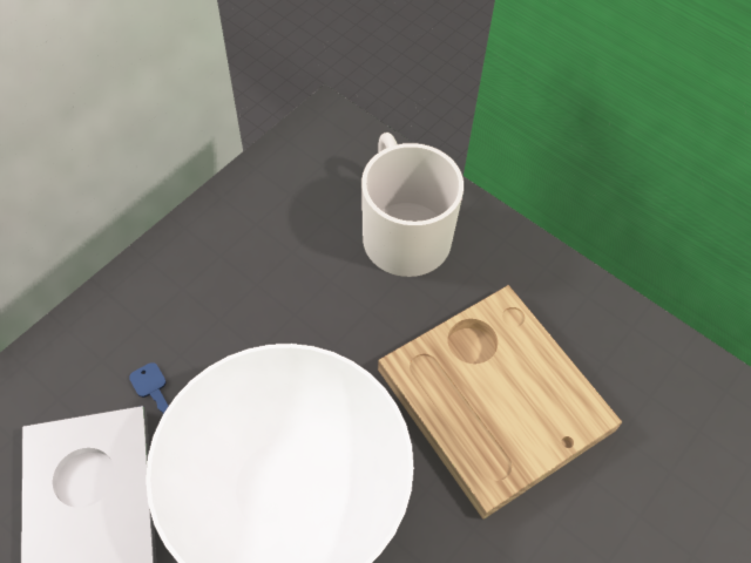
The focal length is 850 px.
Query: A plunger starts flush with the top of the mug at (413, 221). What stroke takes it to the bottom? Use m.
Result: ~0.079 m
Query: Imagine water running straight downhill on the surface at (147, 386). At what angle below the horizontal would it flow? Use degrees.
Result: ~1°
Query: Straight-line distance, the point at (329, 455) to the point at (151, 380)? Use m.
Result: ~0.161 m
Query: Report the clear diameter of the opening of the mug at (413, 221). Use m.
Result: ~0.078 m
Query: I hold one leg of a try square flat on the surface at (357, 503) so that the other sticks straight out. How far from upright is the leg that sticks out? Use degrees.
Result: ~34°
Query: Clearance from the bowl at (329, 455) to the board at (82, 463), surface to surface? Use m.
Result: ~0.027 m
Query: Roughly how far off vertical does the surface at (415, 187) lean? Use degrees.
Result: ~1°
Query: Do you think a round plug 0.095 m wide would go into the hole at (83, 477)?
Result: nope
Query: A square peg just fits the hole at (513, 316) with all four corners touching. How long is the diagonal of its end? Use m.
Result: ~0.019 m
